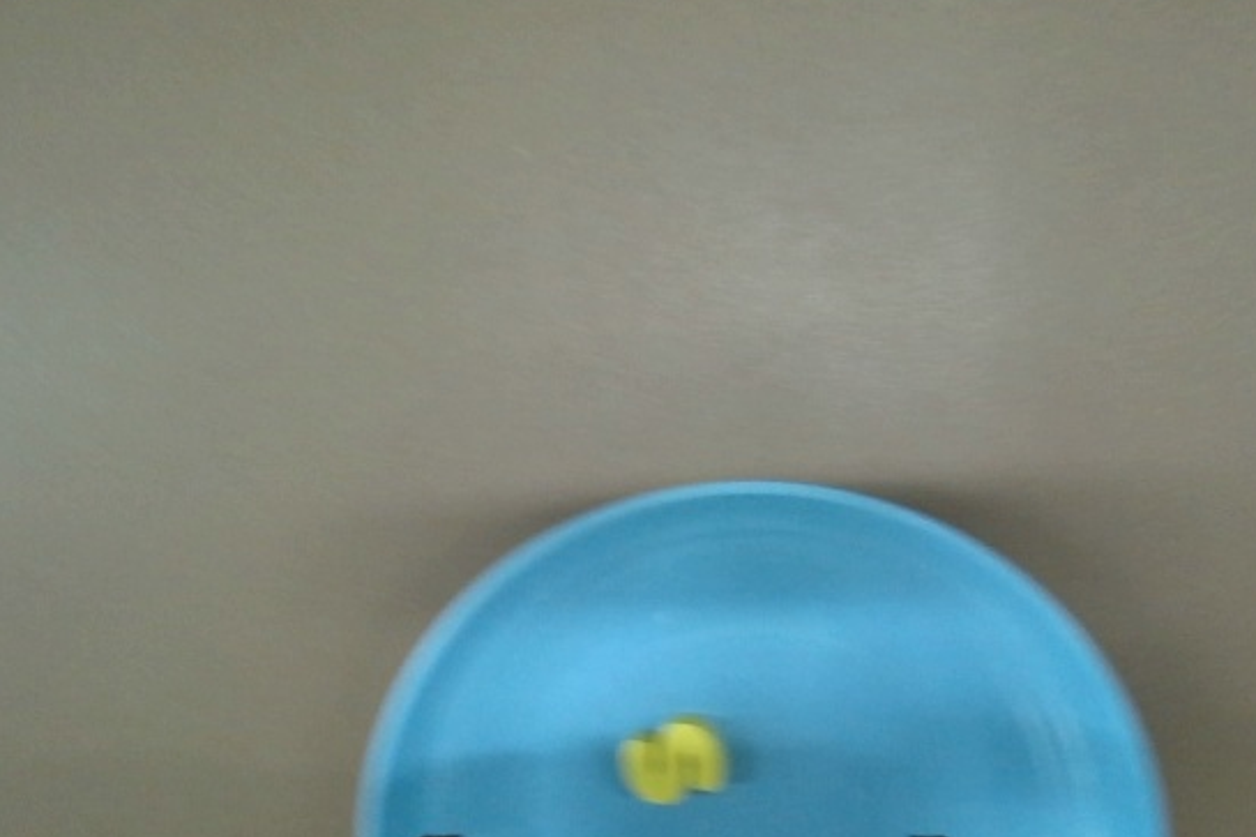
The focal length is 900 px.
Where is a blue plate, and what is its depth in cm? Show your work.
Location: (897, 690)
Opposite edges: (365, 777), (1155, 777)
Apparent size = 1155 - 365 = 790 px
True size: about 19.0 cm
Distance = focal length * true size / apparent size = 900 * 19.0 / 790 = 21.6 cm
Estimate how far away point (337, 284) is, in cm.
23.1
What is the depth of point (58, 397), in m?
0.239
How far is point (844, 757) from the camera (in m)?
0.232
